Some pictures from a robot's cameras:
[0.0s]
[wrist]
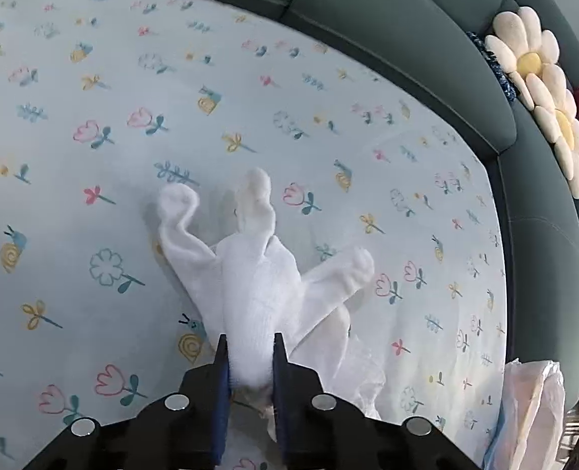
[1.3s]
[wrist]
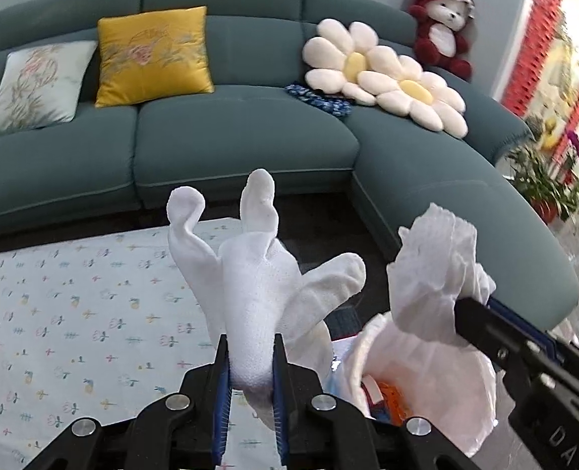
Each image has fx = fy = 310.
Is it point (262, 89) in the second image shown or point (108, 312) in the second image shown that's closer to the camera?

point (108, 312) in the second image shown

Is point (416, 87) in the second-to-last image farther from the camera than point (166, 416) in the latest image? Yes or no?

yes

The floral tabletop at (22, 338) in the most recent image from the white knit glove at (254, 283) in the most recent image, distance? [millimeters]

422 mm

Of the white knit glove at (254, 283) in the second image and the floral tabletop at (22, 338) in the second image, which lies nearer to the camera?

the white knit glove

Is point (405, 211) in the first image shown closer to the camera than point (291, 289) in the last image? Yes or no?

no

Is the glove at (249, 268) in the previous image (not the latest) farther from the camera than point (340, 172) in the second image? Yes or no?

no

